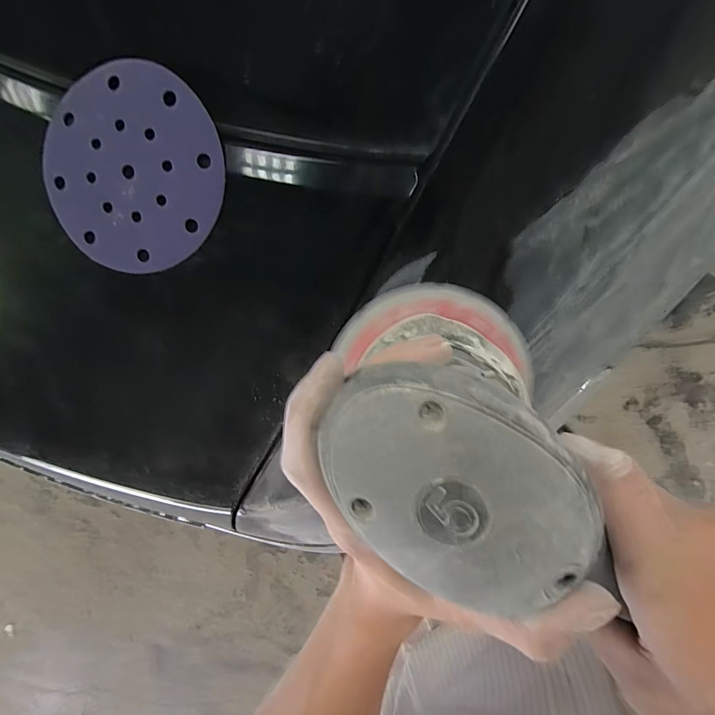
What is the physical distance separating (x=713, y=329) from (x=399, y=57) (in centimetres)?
145.0

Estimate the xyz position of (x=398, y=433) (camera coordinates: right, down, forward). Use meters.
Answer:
(0.013, 0.024, 0.120)

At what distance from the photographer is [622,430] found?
1238mm

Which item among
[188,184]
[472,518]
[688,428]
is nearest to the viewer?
[472,518]

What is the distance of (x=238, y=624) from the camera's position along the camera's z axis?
145.2 centimetres

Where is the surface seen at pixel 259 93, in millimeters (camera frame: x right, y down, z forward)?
(-69, -186, 271)

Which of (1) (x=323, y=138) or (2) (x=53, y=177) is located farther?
(2) (x=53, y=177)

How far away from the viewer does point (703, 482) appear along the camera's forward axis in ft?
4.011

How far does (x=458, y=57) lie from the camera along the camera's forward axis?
245 mm

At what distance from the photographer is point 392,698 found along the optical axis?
35.3cm

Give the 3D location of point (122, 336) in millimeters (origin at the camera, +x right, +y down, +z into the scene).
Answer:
(-194, -18, 317)

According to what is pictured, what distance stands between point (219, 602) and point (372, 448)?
66.76 inches

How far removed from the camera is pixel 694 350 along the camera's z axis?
1.207 m

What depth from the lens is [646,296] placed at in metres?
0.333

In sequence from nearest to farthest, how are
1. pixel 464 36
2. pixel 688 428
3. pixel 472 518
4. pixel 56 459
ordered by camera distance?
pixel 472 518 < pixel 464 36 < pixel 56 459 < pixel 688 428

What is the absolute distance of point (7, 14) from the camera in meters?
0.329

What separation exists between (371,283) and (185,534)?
1.501 m

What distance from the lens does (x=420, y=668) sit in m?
0.346

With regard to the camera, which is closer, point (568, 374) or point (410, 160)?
point (410, 160)

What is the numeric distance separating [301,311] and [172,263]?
111 mm

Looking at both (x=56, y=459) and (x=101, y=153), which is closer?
(x=101, y=153)

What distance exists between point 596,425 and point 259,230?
1305 millimetres

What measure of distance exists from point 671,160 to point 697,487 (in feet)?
4.592
